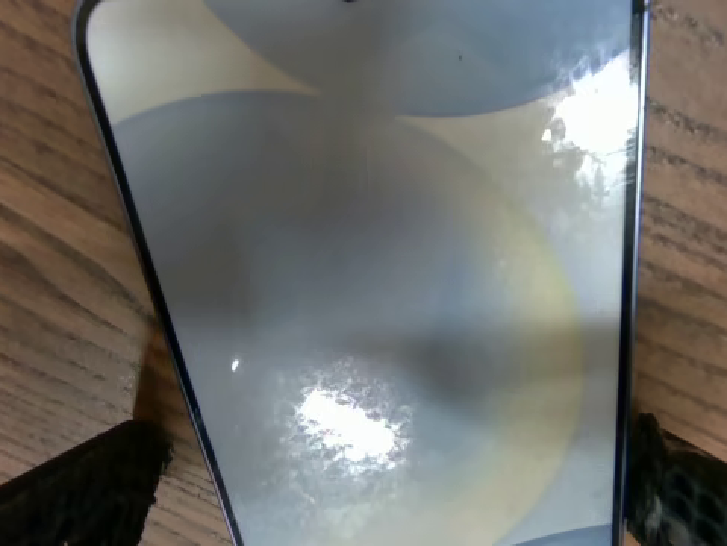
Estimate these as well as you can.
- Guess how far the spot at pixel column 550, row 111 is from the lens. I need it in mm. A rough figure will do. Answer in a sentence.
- The depth at the spot at pixel column 550, row 111 is 70 mm.
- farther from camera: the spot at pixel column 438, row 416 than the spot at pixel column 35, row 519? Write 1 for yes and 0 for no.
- 1
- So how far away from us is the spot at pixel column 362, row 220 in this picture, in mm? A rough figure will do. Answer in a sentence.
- From the lens, the spot at pixel column 362, row 220 is about 78 mm away.
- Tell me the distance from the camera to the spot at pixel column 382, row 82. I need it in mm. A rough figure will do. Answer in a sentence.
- From where the picture was taken, the spot at pixel column 382, row 82 is about 70 mm away.
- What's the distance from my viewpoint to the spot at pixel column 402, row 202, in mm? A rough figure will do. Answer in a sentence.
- The spot at pixel column 402, row 202 appears at a camera distance of 76 mm.
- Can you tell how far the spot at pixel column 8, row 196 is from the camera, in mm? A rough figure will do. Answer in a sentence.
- The spot at pixel column 8, row 196 has a depth from the camera of 85 mm.
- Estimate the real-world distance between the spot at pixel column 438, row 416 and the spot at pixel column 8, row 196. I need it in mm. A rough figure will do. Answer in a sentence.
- Going straight from the spot at pixel column 438, row 416 to the spot at pixel column 8, row 196 covers 82 mm.
